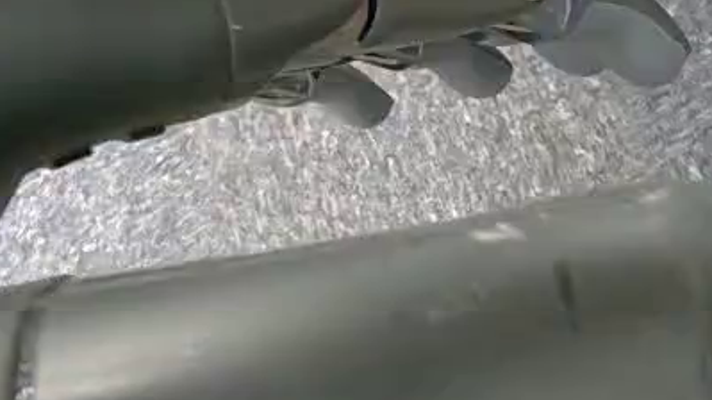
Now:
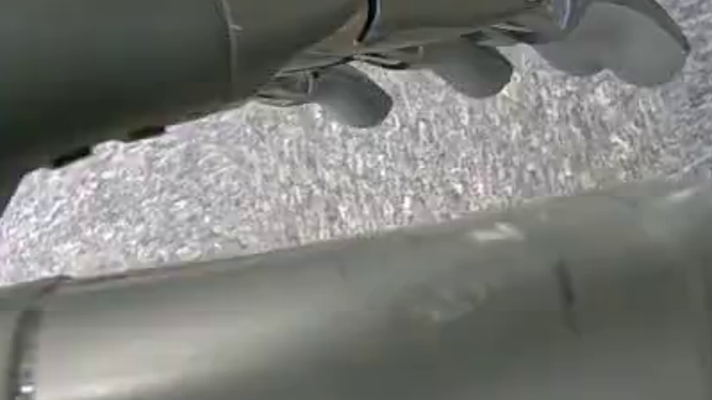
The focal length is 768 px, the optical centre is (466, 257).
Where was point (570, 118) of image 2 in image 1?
[533, 136]
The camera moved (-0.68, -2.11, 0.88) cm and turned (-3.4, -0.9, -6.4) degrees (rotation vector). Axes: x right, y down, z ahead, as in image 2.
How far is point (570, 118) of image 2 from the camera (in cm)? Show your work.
Same point in image 1: (533, 136)
Lens distortion: small
Without the rotation = (533, 136) rotated by (3.4, 0.9, 6.4) degrees = (562, 98)
Parallax in y = 98 - 118 = -20 px
Pixels from centre = 98 - 257 = -159 px
Depth = (focal length * move down - pixels from centre * move ahead) / parallax = (768 * (-2.11) - (-159) * 0.88) / (-20) = (-1620.48 - (-139.92)) / (-20) = -1480.56 / (-20) = 74.0 cm
